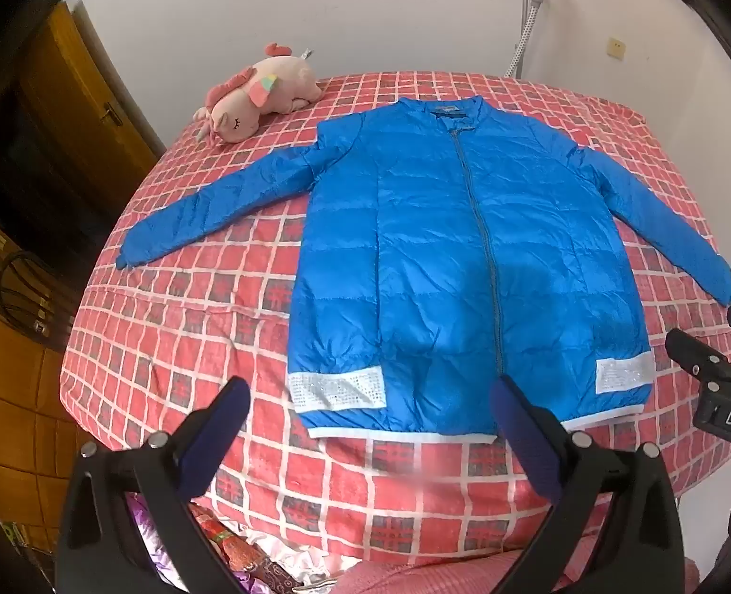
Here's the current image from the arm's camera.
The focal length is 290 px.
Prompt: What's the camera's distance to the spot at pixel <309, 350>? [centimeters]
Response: 28.2 centimeters

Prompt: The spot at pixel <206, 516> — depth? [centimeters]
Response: 23.3 centimeters

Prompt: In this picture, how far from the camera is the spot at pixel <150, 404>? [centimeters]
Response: 30.5 centimeters

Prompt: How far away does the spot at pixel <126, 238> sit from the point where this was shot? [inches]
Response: 17.0 inches

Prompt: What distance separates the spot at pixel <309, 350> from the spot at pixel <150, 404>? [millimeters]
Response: 266 millimeters

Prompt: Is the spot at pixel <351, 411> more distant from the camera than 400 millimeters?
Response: nope

